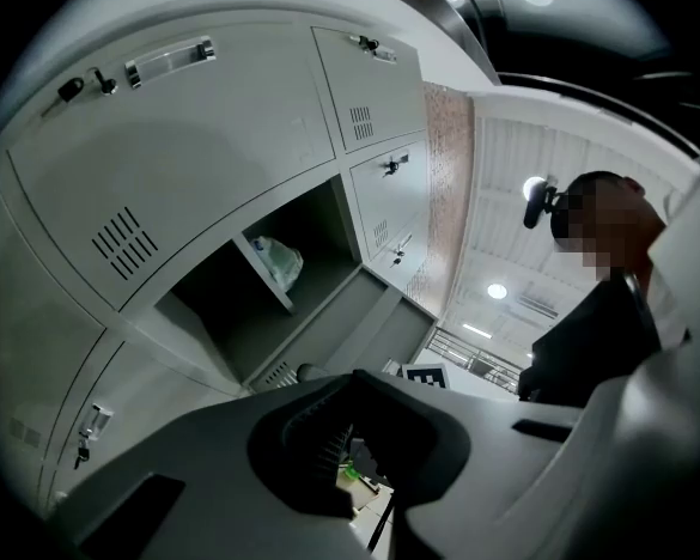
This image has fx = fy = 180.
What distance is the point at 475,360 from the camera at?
3847 millimeters
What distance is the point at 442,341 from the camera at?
4413 millimeters
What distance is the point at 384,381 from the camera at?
86 millimeters
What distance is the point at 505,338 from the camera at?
4392 millimeters
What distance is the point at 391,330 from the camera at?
428 millimeters
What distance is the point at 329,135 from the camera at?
282 millimeters
